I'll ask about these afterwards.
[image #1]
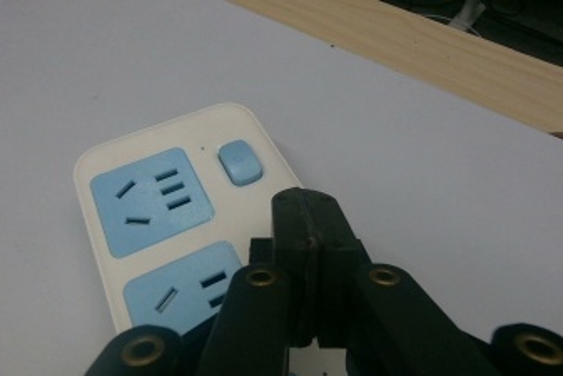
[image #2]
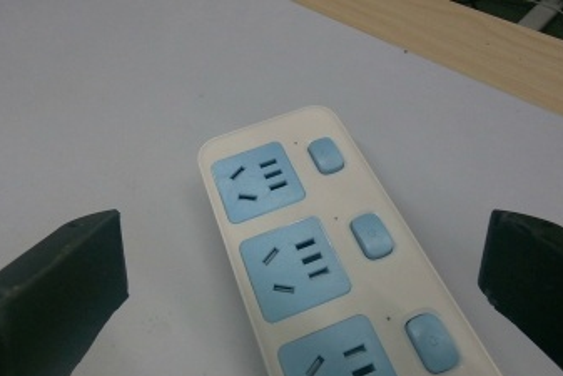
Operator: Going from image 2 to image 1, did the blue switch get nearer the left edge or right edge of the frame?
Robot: left edge
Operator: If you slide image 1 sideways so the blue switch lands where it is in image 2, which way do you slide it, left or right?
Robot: right
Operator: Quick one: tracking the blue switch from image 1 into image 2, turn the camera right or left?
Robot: right
